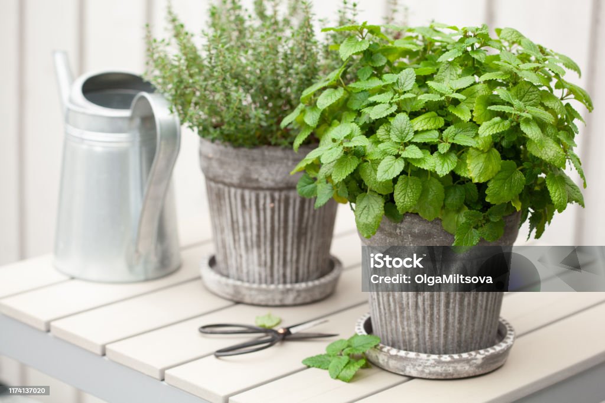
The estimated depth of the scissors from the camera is 1.2 m.
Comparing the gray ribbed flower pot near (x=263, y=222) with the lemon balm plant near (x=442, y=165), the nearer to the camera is the lemon balm plant.
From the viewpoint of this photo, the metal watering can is 1.3 m away.
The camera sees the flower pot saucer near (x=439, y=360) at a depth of 1.1 m.
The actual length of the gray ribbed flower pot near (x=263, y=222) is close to 0.2 m.
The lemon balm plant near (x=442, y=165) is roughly 0.3 m across.
